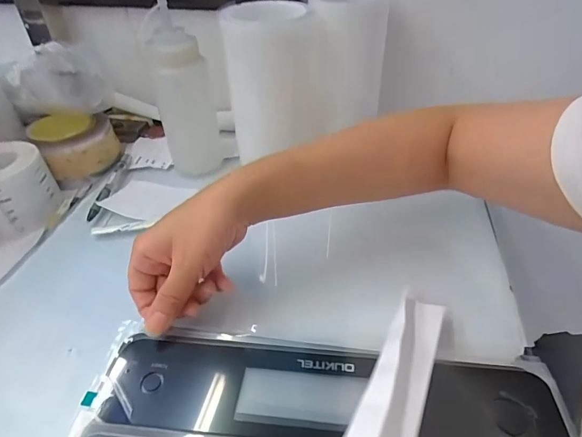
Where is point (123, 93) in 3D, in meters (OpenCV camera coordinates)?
(-0.269, -0.201, 0.615)

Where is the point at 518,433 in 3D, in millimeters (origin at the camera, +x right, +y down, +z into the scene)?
(147, 138, 241)

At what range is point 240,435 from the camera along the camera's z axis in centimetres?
24.9

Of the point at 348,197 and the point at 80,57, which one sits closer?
the point at 348,197

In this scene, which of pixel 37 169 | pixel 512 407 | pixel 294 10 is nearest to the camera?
pixel 512 407

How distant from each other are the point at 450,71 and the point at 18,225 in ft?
1.825

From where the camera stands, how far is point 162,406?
26.6 cm

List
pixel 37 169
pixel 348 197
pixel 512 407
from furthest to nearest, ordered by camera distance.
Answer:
pixel 37 169
pixel 348 197
pixel 512 407

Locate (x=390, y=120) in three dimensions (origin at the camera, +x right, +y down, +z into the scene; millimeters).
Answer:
(89, -88, 336)

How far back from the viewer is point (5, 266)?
0.417 metres

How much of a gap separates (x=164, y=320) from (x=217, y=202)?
0.101 m

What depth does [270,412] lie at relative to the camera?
260 mm

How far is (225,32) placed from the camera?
1.269 ft

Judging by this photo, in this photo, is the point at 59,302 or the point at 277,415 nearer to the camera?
the point at 277,415

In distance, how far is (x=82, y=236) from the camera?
42.7 cm

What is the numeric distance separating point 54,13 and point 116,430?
562 mm

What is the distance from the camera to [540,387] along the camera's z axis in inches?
10.34

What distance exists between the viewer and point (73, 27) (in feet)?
1.867

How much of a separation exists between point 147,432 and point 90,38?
1.869ft

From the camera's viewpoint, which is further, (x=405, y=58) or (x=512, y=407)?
(x=405, y=58)

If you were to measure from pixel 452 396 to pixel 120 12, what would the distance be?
63.6 centimetres

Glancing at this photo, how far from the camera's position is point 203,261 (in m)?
0.291

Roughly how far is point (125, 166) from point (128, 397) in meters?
0.349
